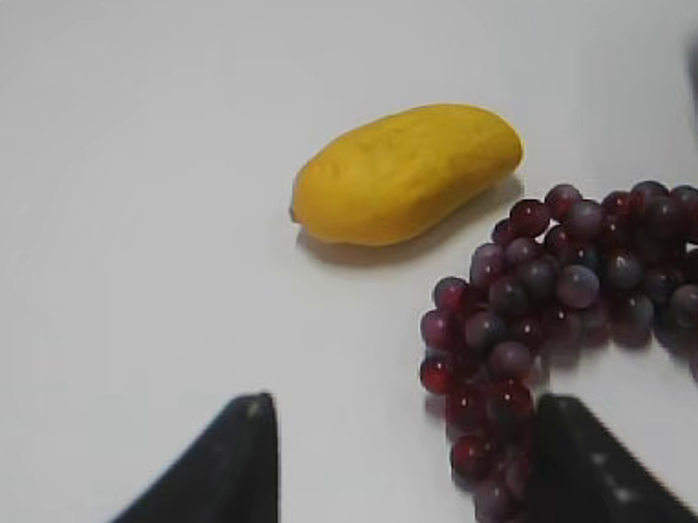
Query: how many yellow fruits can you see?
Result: there's just one yellow fruit.
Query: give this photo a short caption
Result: yellow fruit and dark grapes on white
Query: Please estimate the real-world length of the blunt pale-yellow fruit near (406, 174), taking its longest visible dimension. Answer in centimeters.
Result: 12.0
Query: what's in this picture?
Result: a yellow oblong fruit and a curved bunch of dark red and purple grapes sit on a white surface, with two dark gripper fingers at the bottom.
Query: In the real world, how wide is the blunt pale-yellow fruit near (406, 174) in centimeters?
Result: 6.0
